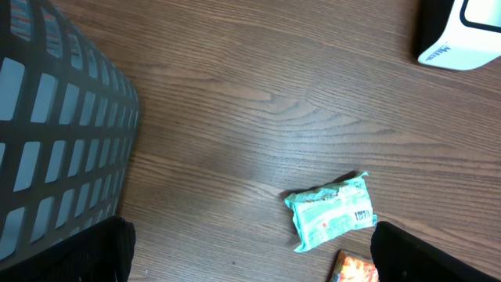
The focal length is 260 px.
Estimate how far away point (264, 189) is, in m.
0.354
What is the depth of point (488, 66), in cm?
37.9
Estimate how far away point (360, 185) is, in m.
0.337
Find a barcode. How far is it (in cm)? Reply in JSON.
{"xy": [362, 215], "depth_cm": 34.3}
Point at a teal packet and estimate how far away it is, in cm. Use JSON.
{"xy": [331, 208], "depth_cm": 33.3}
